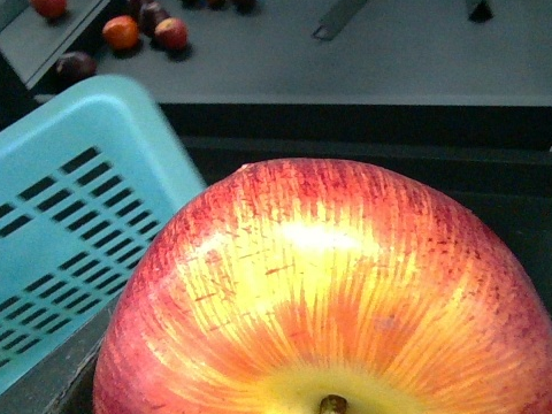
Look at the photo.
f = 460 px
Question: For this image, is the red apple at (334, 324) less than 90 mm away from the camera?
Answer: Yes

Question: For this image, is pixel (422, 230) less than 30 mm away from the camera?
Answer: No

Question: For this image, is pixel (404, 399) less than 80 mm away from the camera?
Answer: Yes

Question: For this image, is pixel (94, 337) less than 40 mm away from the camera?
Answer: No

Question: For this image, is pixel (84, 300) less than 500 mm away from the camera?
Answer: Yes

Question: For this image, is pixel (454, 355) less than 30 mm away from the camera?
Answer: No

